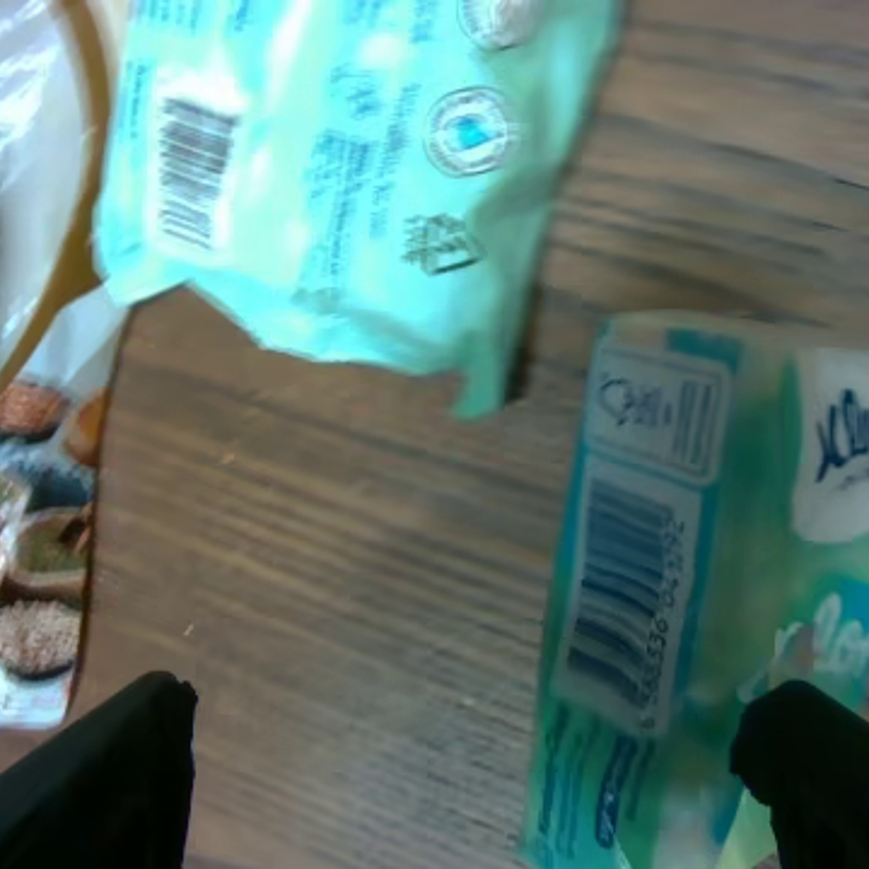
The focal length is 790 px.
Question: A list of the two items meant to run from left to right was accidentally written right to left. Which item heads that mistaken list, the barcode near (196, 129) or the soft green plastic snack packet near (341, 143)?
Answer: the soft green plastic snack packet

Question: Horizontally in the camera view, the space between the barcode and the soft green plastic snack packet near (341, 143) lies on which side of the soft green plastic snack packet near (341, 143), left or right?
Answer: left

